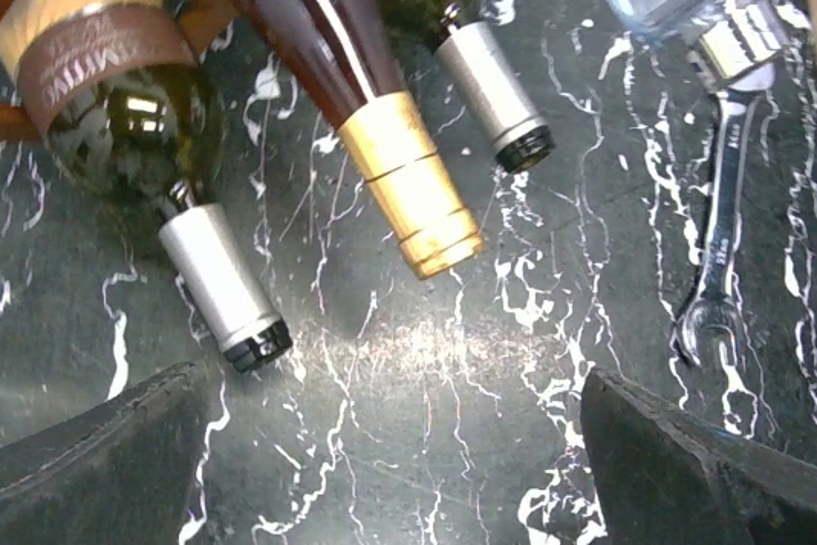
<question>Coming at the wrench at (722, 205) from the side opposite the silver cap at (485, 83): is that the left or right in the camera image? Return JSON.</question>
<answer>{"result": "right"}</answer>
<question>In a horizontally flipped copy of this photo, which side would the wrench at (722, 205) be on compared with the silver cap at (485, 83), left or right? Return JSON.</question>
<answer>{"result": "left"}</answer>
